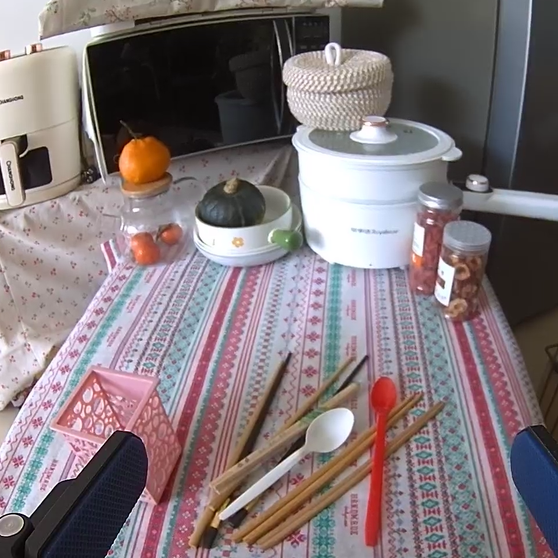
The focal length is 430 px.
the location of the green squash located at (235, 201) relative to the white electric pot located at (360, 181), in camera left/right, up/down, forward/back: 0.181 m to the left, 0.008 m down and 0.075 m forward
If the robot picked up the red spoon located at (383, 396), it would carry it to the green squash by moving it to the left in the frame.
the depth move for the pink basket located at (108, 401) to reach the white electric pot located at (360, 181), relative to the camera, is farther
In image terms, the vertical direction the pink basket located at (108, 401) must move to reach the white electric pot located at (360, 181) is up.
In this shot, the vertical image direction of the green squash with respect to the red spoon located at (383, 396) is up.
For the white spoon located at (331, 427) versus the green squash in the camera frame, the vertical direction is down.
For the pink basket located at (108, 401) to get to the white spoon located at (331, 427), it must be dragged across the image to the right.
